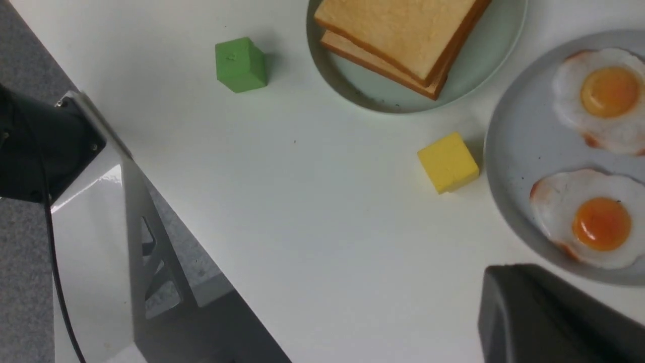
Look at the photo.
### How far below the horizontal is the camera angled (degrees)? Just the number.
69

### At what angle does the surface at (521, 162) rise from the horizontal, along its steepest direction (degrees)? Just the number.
3

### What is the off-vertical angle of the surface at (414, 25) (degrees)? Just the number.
81

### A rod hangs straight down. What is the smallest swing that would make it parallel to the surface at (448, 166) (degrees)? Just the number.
88

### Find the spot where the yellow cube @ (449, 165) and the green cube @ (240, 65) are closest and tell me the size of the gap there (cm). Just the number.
16.9

